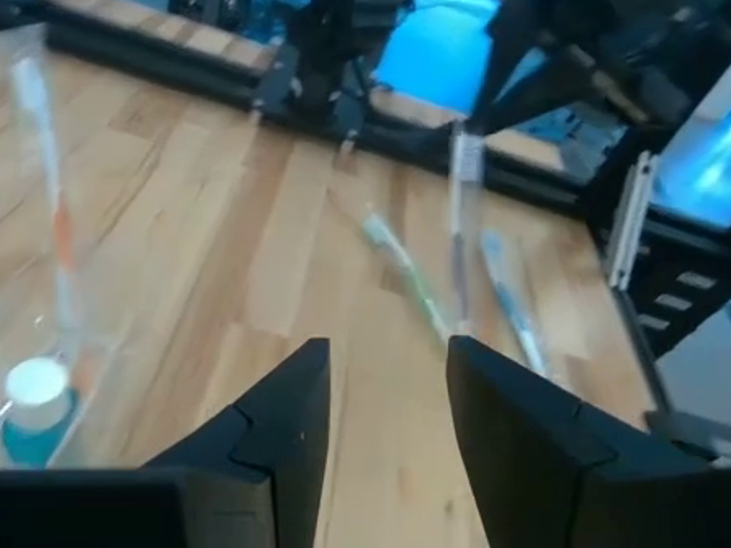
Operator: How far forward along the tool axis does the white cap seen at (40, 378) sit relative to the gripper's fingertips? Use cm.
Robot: About 8.8 cm
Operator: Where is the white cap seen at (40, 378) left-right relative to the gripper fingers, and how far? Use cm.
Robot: Left: 13.5 cm
